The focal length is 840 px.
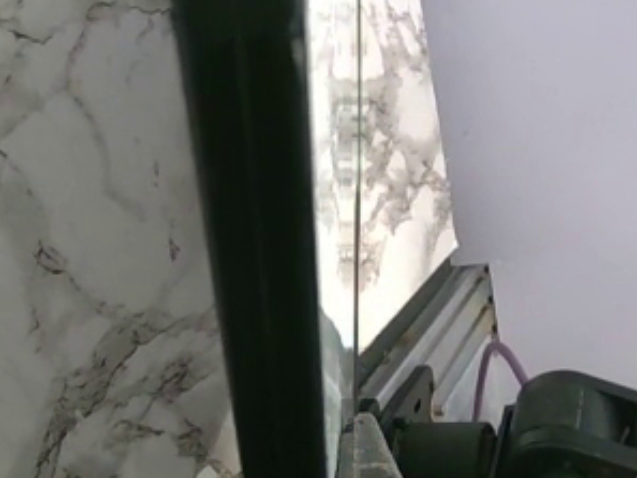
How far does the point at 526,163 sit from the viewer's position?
726 millimetres

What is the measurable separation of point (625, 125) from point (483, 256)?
0.545 ft

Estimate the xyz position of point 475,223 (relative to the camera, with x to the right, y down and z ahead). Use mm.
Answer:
(142, -13, 757)

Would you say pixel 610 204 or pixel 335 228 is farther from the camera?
pixel 610 204

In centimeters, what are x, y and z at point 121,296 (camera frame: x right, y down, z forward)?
(-6.9, 2.1, 29.7)

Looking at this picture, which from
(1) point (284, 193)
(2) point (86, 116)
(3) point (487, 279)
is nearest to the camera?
(1) point (284, 193)

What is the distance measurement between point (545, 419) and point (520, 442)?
0.069ft

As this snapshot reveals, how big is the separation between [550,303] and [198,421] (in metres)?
0.493

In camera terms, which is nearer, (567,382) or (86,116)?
(86,116)

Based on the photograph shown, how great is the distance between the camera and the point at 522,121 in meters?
0.718

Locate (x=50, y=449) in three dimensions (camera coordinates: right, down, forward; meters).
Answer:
(-0.082, 0.065, 0.257)

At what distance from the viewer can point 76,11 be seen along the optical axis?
0.293 meters

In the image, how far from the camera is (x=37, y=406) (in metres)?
0.254

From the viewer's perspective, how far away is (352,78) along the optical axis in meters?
0.527

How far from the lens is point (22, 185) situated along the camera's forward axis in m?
0.260

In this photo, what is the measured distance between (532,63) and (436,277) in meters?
0.195

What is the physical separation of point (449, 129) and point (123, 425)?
1.681 feet

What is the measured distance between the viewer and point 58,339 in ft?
0.873

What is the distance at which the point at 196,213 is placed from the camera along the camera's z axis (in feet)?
1.137

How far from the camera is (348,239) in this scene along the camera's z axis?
49.4cm

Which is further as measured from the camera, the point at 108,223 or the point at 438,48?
the point at 438,48

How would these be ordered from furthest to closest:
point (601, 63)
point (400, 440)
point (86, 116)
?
point (601, 63) → point (400, 440) → point (86, 116)

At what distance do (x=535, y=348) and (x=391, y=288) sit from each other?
0.887ft
